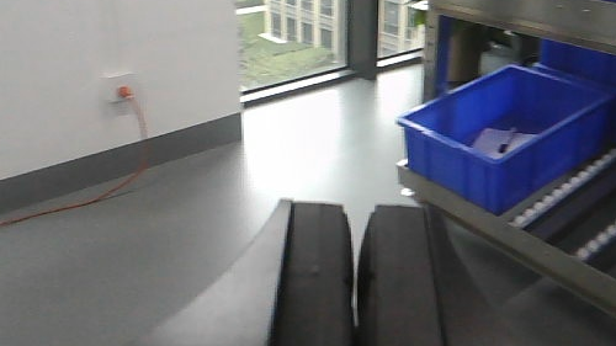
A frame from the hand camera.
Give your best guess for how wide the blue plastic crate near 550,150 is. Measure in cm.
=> 54.7
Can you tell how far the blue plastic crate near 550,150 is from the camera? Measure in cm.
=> 155.9
